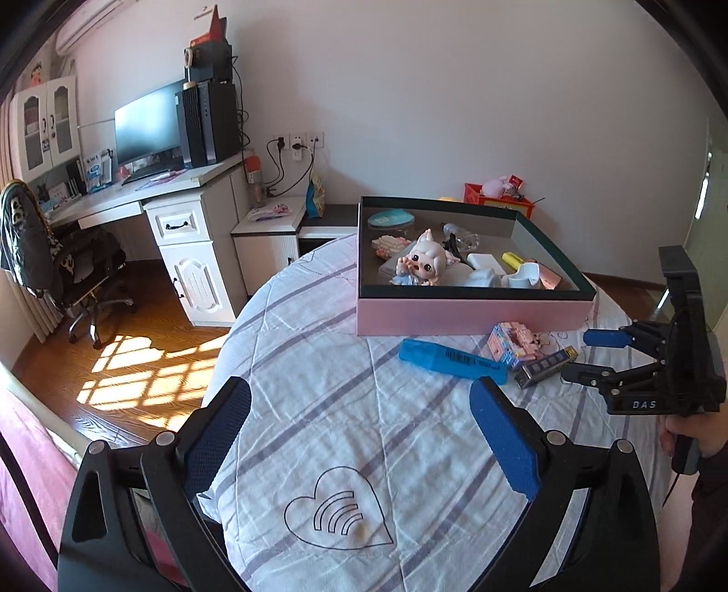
The distance between the lens and the spot at pixel 200,125 is 84 centimetres.
The range from the camera to the spot at pixel 383,293 is 25 centimetres.
The direct distance between the spot at pixel 353,307 and the spot at pixel 473,298 works out to 13 centimetres.
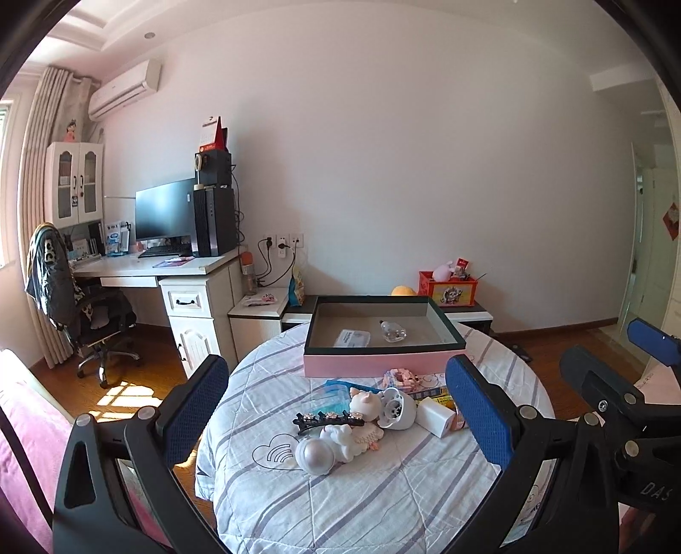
The distance between the lens and the spot at pixel 142,304 is 183 centimetres.
The range from the camera to the spot at pixel 499,303 is 167 centimetres.
The direct distance between the spot at pixel 527,245 and the spot at pixel 391,139 works out to 123 centimetres.
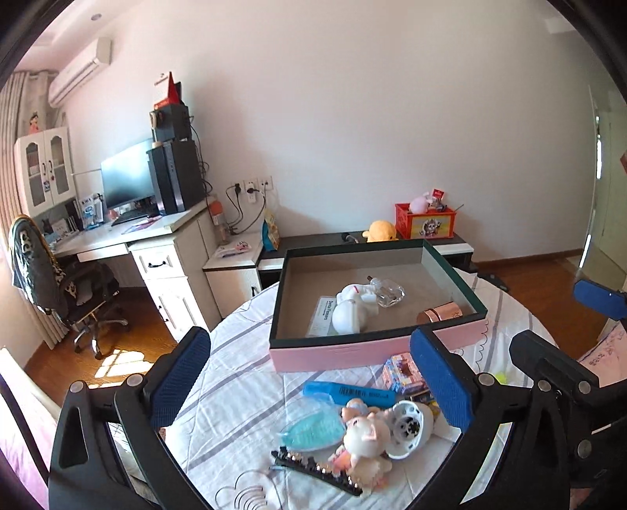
The distance between the lens and the spot at pixel 364,73 is 106 centimetres.
The range from the camera to the spot at pixel 306,199 is 141 centimetres.
The direct distance between the spot at pixel 247,253 and the spot at pixel 116,314 works out to 135 centimetres.
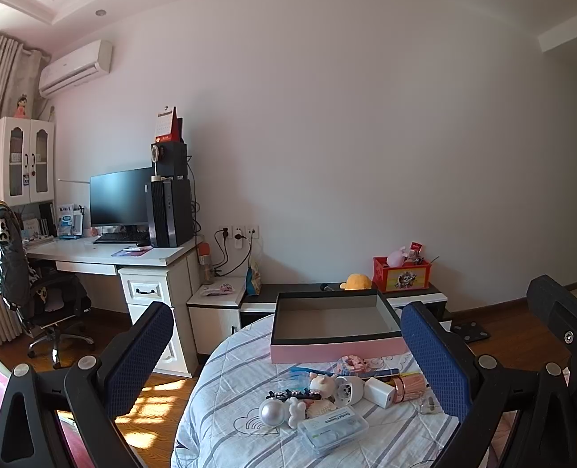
The distance between the lens and the spot at pixel 284,380 is 46 centimetres.
The range from the camera to the spot at pixel 192,414 is 39 centimetres.
The direct distance between the spot at pixel 507,231 and the spot at pixel 284,380 works out to 214 centimetres.
